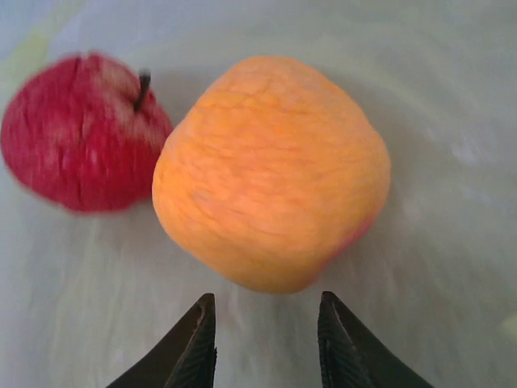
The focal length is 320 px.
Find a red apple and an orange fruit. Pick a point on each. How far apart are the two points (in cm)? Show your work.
Red apple: pixel (81, 133), depth ≈ 11.0 cm
Orange fruit: pixel (271, 174), depth ≈ 8.0 cm
Difference across the image ≈ 6.7 cm
Depth difference = 11.0 − 8.0 = 3.0 cm
Straight-line distance = √(difference across the image² + depth difference²) = √(6.7² + 3.0²) = 7.3 cm
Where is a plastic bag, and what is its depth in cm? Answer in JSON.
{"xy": [452, 121], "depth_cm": 11.2}
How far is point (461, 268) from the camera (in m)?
0.096
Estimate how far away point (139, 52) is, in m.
0.206
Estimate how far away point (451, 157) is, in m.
0.108
